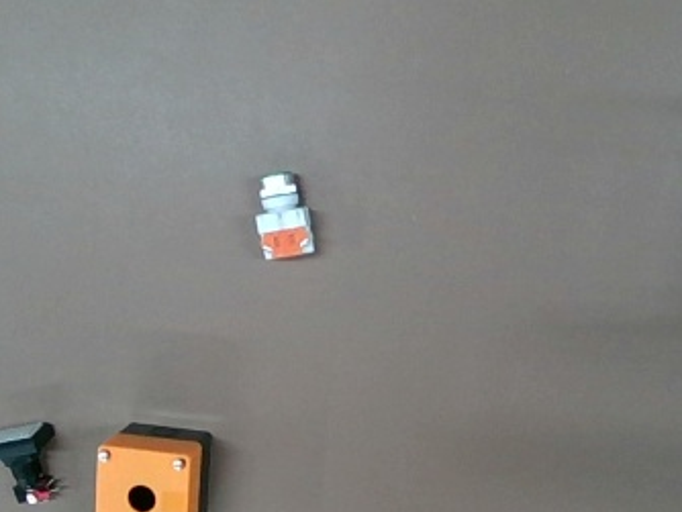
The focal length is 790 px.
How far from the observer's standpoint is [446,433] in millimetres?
620

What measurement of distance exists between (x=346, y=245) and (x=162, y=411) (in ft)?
0.666

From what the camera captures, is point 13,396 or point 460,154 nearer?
point 460,154

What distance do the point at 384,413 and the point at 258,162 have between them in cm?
22.0

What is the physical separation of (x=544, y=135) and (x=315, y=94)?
17.4 centimetres

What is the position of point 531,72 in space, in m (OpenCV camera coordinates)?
(0.141, -0.135, 0.595)

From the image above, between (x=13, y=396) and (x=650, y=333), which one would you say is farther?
(x=13, y=396)

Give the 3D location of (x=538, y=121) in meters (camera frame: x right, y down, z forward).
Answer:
(0.147, -0.099, 0.597)

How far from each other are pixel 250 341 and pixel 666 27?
15.37 inches

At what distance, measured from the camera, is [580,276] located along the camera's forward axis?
601 mm

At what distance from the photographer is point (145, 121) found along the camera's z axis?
627 millimetres

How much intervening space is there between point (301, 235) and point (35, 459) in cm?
28.6

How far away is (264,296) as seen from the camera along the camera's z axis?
2.057ft

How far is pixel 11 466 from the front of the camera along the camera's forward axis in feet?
2.074

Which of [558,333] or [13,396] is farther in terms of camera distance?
[13,396]

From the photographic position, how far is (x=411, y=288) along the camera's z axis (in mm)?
615

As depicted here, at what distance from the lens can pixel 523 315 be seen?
60.8 centimetres

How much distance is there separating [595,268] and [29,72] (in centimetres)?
46.1

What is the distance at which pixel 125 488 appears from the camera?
23.04 inches

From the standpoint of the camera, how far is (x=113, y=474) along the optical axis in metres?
0.585

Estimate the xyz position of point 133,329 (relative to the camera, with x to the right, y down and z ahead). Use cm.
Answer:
(-16.7, 6.0, 64.0)
